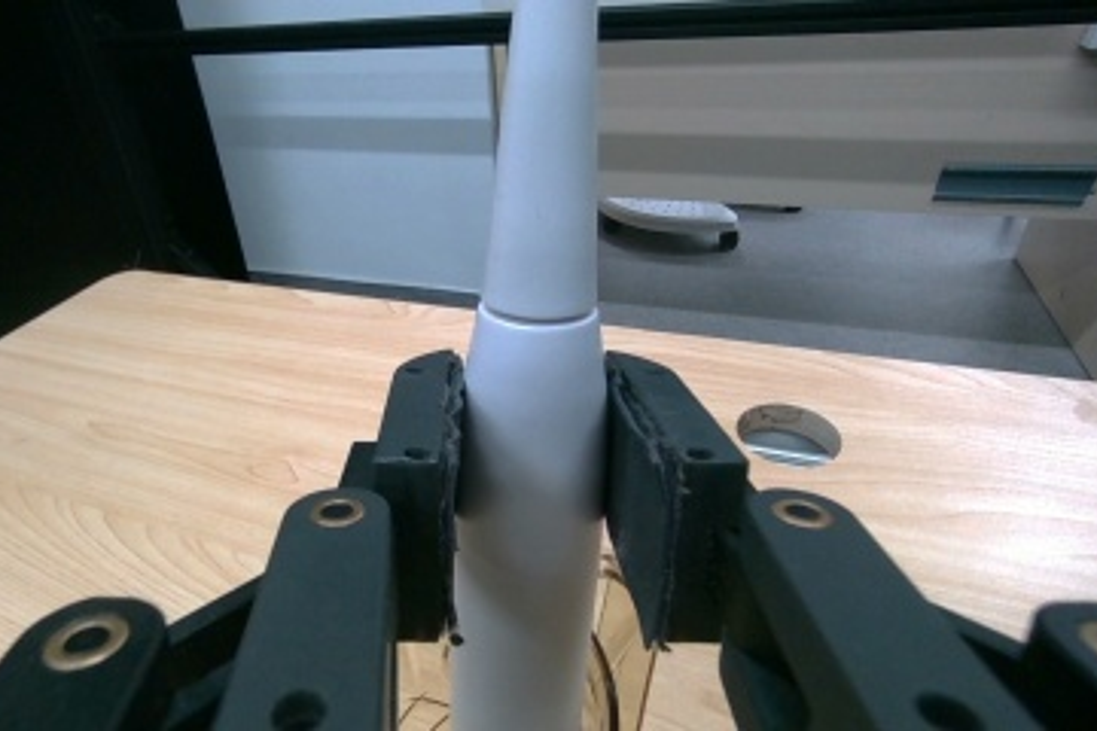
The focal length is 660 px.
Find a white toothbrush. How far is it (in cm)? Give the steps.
Pixel: (534, 379)
Opposite edges: (466, 363), (600, 368)
Apparent span = √((600 − 466)² + (368 − 363)²) = 134 px
Real span ≈ 1.8 cm
Distance = focal length × real span ÷ apparent span = 660 × 1.8 ÷ 134 = 8.9 cm
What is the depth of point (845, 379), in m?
0.369
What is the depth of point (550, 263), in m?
0.085
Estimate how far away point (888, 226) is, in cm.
171.8
